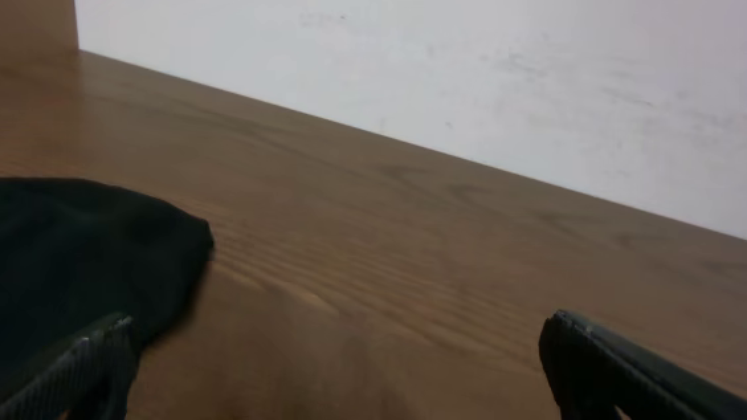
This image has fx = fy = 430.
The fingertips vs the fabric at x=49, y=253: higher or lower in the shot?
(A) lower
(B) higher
(A) lower
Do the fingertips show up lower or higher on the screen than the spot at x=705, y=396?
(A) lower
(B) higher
(B) higher
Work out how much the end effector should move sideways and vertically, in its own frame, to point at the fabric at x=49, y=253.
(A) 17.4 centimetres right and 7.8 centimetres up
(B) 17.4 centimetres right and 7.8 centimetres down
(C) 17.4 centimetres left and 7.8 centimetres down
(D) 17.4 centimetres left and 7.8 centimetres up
(C) 17.4 centimetres left and 7.8 centimetres down
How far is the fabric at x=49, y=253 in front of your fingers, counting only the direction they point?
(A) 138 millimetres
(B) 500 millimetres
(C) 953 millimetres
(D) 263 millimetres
(A) 138 millimetres
